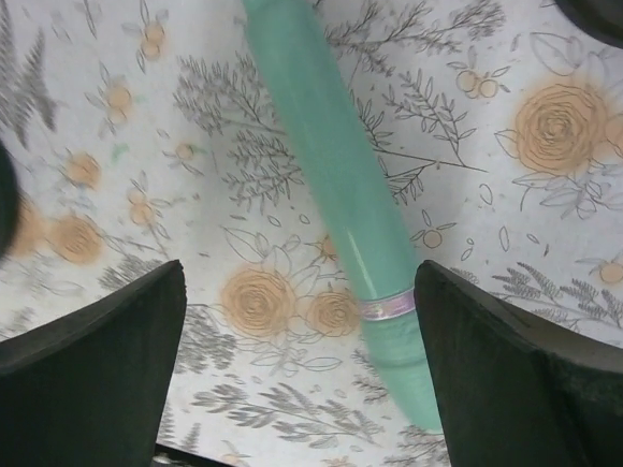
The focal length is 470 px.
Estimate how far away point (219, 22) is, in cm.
22.0
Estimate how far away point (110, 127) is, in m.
0.238
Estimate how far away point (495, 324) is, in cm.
9.1
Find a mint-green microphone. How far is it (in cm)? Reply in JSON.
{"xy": [295, 61], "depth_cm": 19.5}
